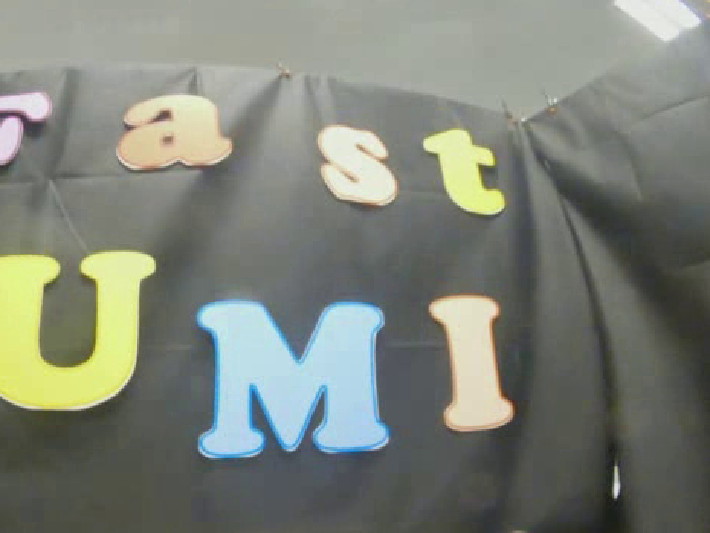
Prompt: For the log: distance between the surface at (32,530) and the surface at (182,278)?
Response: 38.4 centimeters

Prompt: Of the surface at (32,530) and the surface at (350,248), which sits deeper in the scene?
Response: the surface at (350,248)

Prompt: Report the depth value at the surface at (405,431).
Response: 57.8 centimeters

